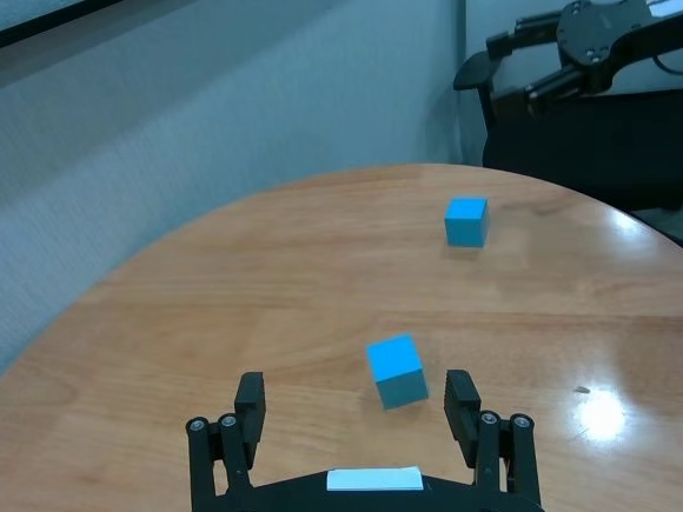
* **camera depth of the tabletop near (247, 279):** 17.4in
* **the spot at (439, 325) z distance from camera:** 13.4in
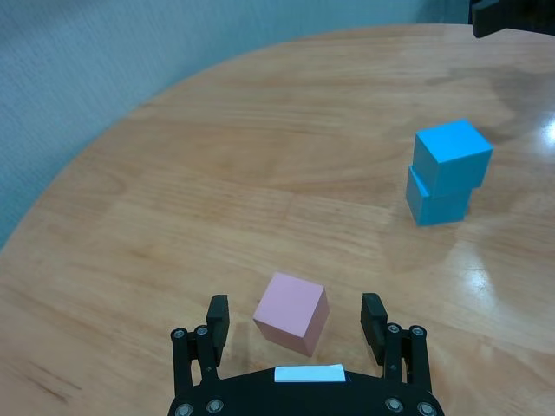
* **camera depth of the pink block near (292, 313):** 6.9in
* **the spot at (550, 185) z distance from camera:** 9.0in
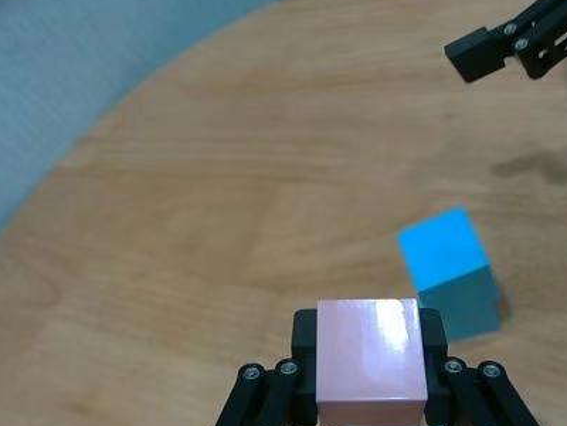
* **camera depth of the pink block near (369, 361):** 6.0in
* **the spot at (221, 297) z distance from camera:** 13.1in
